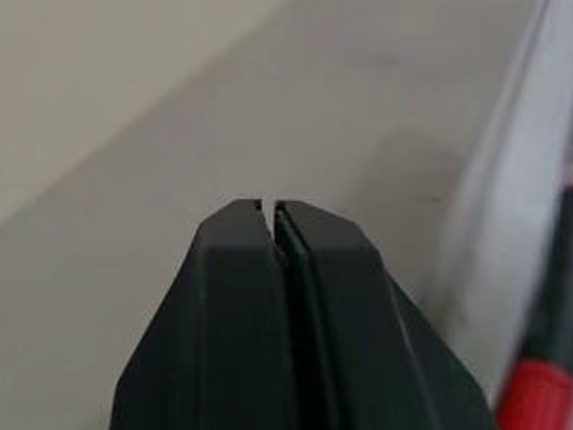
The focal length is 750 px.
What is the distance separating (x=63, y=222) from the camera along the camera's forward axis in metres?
0.26

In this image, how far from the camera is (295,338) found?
0.237ft

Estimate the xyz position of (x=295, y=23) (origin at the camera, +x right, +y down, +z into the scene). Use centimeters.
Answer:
(0.4, -10.8, 41.7)

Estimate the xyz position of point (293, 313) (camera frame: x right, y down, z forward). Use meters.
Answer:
(0.001, 0.010, 0.074)

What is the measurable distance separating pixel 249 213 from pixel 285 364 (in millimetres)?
29

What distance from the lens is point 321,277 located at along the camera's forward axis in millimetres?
73

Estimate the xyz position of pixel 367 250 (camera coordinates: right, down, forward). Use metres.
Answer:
(0.008, 0.004, 0.078)

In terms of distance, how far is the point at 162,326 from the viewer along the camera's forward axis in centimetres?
7.0

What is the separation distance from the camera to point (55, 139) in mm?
309

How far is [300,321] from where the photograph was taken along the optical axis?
0.07 metres

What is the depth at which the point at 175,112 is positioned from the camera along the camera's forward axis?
1.068 feet

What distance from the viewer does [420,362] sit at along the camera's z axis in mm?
69

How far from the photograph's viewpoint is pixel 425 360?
70mm
